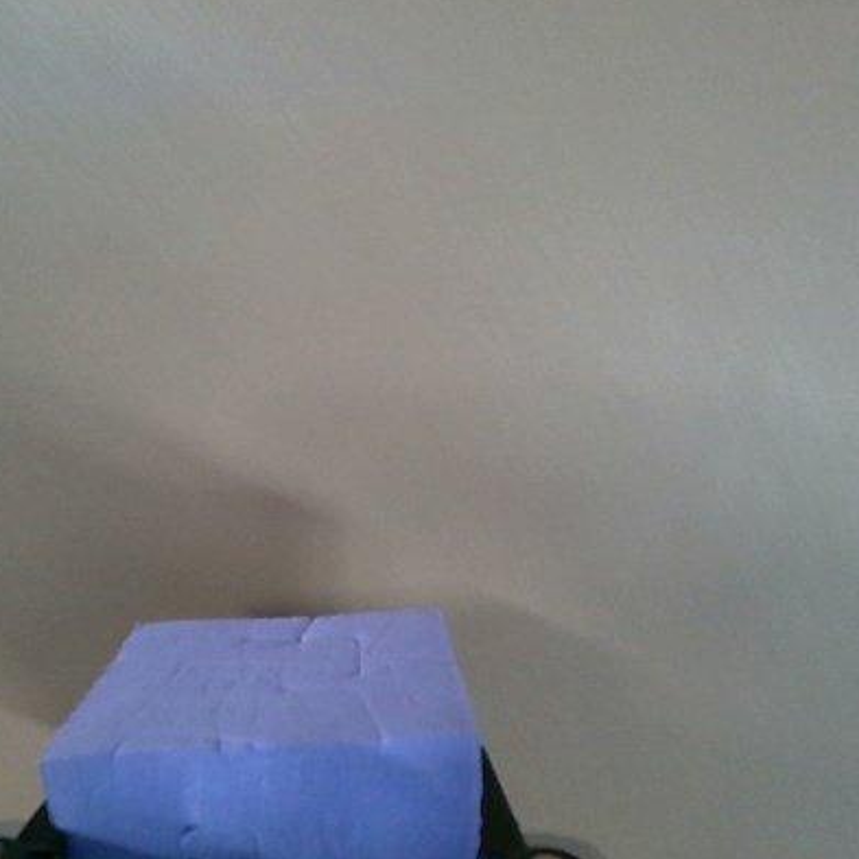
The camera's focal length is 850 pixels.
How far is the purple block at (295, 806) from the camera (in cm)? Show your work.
True span ≈ 5.8 cm
Opposite edges: (49, 806), (477, 806)
Span in pixels = 477 - 49 = 428 px
Depth = focal length * true span / span in pixels = 850 * 5.8 / 428 = 11.5 cm
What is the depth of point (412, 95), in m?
0.18
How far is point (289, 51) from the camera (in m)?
0.18
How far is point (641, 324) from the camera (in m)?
0.19
